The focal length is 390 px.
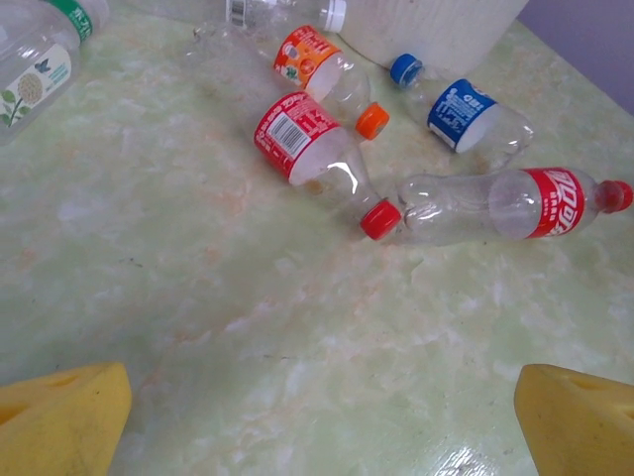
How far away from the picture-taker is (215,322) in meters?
0.27

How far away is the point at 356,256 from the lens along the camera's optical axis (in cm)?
31.9

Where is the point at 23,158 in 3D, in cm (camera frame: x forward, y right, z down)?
(29.7, -22.7, -6.1)

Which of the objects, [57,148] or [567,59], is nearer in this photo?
[57,148]

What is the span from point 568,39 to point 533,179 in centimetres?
41.7

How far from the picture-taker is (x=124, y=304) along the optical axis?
263 mm

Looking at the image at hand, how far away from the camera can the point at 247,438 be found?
0.789ft

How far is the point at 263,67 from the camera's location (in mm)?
351

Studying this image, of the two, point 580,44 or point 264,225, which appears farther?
point 580,44

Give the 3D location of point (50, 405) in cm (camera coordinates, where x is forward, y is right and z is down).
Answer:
(6.9, -4.8, 3.0)

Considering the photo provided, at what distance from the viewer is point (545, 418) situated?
83 millimetres

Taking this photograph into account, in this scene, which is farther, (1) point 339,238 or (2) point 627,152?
(2) point 627,152

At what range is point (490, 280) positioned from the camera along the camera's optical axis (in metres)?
0.34

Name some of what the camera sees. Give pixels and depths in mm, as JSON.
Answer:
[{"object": "table", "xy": [249, 317], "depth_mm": 276}, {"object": "long bottle", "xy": [505, 203], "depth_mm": 309}, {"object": "red-labelled bottle", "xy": [317, 153], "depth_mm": 289}, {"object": "orange-labelled bottle", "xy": [327, 69], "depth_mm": 343}, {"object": "blue-labelled bottle", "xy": [461, 110], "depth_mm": 362}]

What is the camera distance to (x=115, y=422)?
0.292ft

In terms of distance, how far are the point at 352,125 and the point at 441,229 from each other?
0.14 meters

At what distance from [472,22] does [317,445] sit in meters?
0.40

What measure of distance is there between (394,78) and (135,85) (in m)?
0.26
